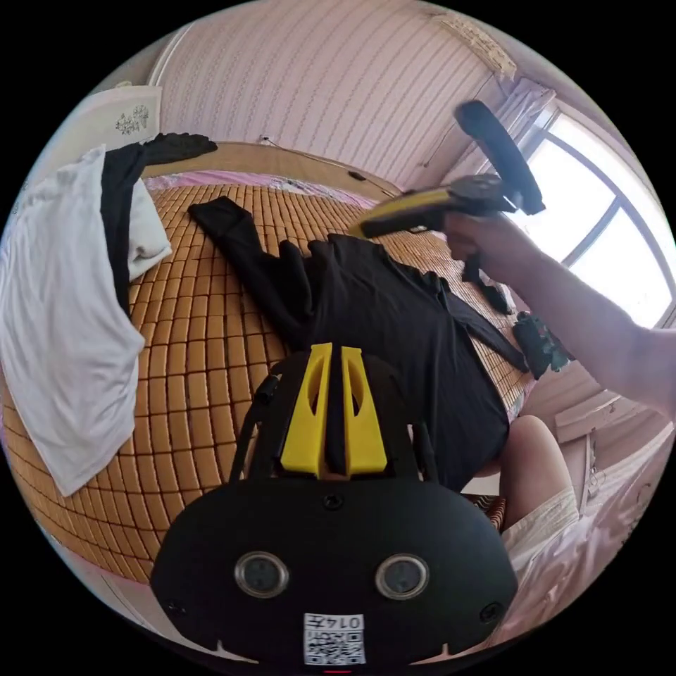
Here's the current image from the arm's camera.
Which sits further from the lens, the point at [205, 266] or the point at [389, 184]? Reply in plain English.
Of the pair the point at [389, 184] and the point at [205, 266], the one farther out is the point at [389, 184].
Distance of the point at [458, 449] relative to the point at [389, 184] in millimetres? Reply in plain English.
The distance of the point at [389, 184] from the point at [458, 449] is about 1960 mm.
Estimate how far from the lens the point at [451, 448] is. (Unit: millimetres) Reply in plain English.
The camera depth at the point at [451, 448] is 293 mm.
Do you think the point at [282, 282] or the point at [216, 339] is closer to the camera? Reply in plain English.
In the depth comparison of the point at [282, 282] and the point at [216, 339], the closer one is the point at [216, 339].
